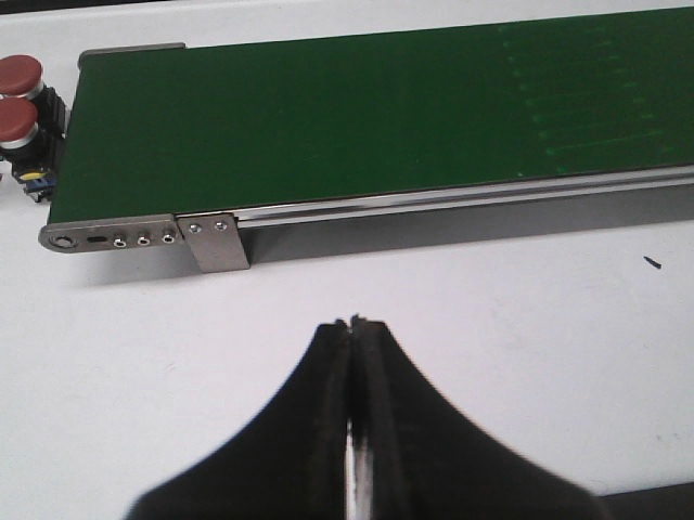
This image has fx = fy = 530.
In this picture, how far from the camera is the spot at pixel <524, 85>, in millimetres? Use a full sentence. The spot at pixel <524, 85> appears at a camera distance of 378 mm.
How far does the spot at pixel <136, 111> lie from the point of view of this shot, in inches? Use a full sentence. The estimated depth of the spot at pixel <136, 111> from the camera is 14.4 in.
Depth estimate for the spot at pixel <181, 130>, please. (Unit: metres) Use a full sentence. Looking through the camera, the spot at pixel <181, 130> is about 0.358 m away.
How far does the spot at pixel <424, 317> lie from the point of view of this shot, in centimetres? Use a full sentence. The spot at pixel <424, 317> has a depth from the camera of 36.1 cm.
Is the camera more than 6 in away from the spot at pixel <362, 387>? no
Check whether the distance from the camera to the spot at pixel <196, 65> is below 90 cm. yes
